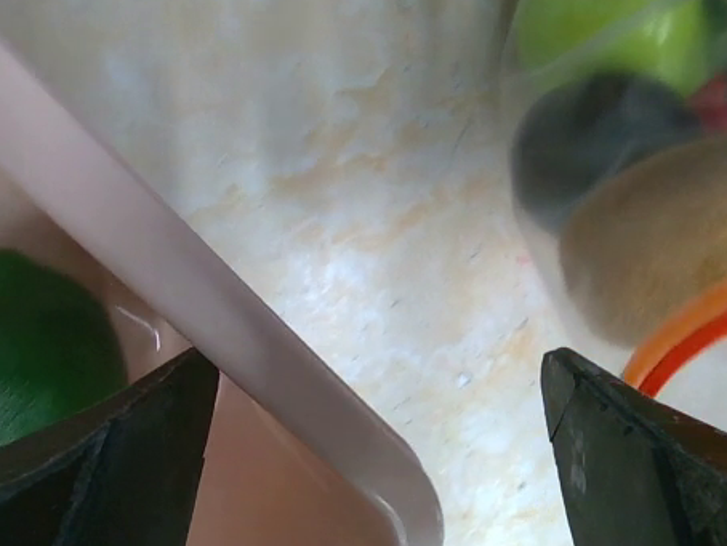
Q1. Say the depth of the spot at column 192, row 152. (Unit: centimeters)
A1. 22.6 cm

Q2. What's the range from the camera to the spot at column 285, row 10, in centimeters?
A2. 22.9 cm

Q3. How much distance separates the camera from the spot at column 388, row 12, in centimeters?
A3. 24.7 cm

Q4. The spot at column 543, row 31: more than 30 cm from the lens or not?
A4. Nope

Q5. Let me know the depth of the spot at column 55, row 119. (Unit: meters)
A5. 0.092 m

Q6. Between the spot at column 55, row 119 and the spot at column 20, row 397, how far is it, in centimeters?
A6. 10.1 cm

